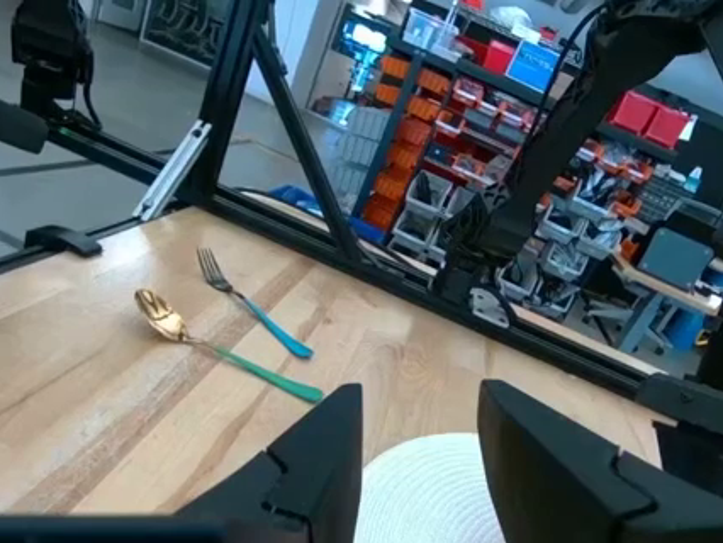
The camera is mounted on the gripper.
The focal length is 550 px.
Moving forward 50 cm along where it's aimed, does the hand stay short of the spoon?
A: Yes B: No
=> B
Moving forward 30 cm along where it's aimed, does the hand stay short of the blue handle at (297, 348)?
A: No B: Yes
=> B
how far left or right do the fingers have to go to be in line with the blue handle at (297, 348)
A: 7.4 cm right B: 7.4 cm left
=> B
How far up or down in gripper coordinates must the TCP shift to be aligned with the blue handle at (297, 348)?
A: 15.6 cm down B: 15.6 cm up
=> A
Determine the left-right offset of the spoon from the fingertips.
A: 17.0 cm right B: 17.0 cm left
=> B
